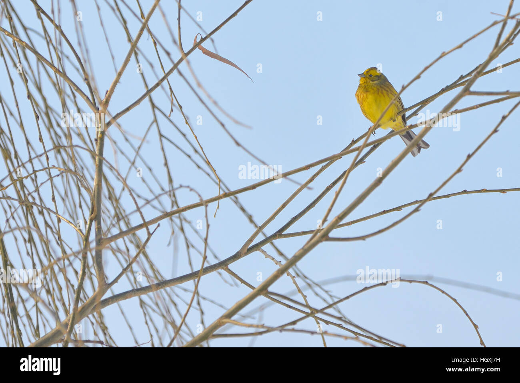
Can u tell how long the hanging dead leaf is
Reply in plain English. It comes to about 10.5 centimetres.
